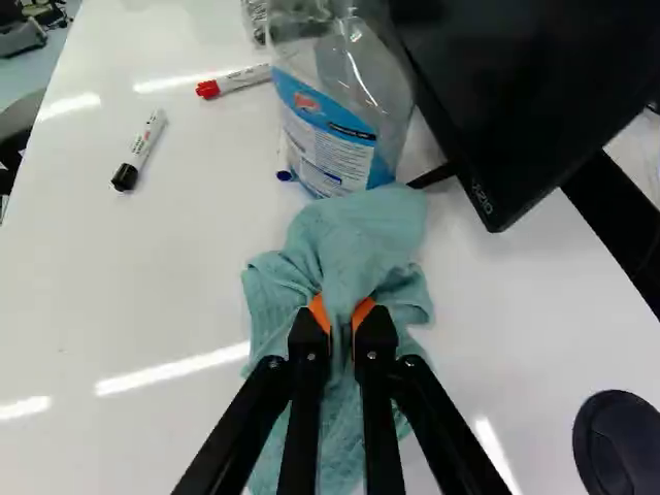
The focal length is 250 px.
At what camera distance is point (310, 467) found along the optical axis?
8.2cm

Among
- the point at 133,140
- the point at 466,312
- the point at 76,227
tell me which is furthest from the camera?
the point at 133,140

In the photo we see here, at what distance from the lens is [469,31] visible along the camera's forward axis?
0.558 feet

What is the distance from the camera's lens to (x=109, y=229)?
0.236 m

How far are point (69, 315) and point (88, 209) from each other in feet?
0.357

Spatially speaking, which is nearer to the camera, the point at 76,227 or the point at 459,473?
the point at 459,473

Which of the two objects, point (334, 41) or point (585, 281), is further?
point (585, 281)

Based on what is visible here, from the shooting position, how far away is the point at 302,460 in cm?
8.4

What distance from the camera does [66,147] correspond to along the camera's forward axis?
274mm

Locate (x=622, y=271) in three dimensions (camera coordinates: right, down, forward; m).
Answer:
(0.270, 0.013, 0.227)

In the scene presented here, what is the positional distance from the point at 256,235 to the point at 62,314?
172mm

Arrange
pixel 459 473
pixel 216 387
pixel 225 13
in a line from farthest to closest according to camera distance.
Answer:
pixel 225 13 > pixel 216 387 > pixel 459 473

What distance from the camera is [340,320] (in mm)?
130

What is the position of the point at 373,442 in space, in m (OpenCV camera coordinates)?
(0.013, 0.067, 0.089)

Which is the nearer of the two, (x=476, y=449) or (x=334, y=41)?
(x=476, y=449)

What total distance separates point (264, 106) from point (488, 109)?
0.259m

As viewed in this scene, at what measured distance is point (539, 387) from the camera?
0.188 metres

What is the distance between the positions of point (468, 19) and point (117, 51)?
48.4 cm

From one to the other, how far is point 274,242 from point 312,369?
14.5 centimetres

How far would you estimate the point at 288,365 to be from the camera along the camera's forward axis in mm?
126

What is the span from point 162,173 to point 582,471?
1.481 ft

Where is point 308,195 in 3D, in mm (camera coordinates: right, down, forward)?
(-32, -66, 260)

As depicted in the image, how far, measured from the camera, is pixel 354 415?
15.2 centimetres
